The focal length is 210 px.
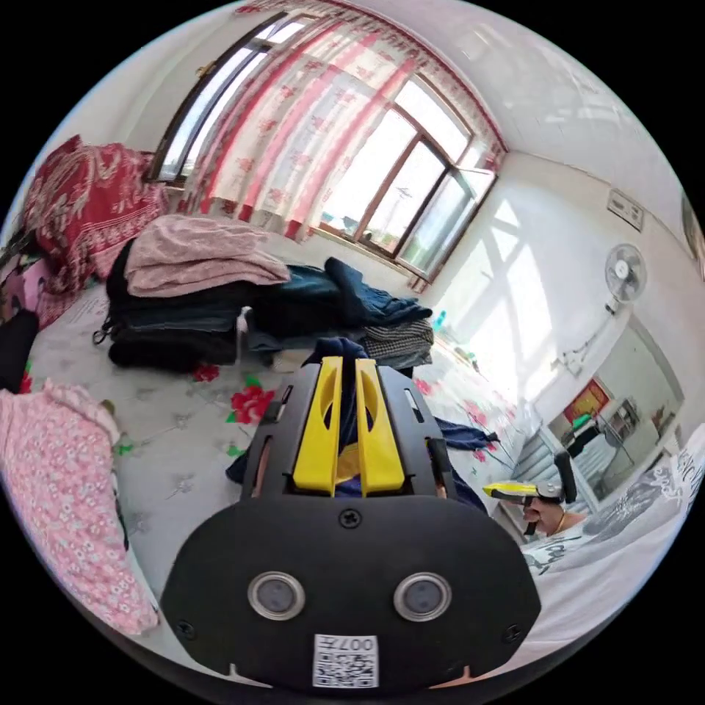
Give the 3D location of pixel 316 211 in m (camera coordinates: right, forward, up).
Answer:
(-0.379, 1.744, 1.466)

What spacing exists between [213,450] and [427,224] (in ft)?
11.116

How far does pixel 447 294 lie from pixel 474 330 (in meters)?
0.665

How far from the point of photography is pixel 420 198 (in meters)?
2.366

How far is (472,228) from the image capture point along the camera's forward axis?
7.618ft

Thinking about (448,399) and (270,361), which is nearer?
(270,361)

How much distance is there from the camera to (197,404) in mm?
497

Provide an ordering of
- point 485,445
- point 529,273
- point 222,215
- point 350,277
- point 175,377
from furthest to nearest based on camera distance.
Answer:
1. point 529,273
2. point 222,215
3. point 485,445
4. point 350,277
5. point 175,377

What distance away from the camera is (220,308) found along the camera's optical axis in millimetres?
557

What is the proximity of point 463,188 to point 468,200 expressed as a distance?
24.2 cm

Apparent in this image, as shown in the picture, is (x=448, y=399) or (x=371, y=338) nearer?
(x=371, y=338)

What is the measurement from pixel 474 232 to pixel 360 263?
1.733m

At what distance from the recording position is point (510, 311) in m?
2.063

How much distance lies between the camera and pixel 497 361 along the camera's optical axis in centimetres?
219.5

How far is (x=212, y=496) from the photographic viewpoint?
13.43 inches

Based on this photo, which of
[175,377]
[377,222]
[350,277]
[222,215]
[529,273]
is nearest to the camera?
[175,377]

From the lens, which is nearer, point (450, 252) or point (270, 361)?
point (270, 361)

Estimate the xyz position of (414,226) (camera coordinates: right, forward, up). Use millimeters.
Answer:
(868, 2573, 1916)

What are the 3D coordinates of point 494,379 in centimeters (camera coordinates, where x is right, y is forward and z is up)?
(170.8, 218.0, -25.1)

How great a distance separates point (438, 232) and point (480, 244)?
2.227 feet

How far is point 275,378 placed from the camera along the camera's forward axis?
29.05 inches

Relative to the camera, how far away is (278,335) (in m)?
0.658

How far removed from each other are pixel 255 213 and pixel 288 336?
1.702 meters
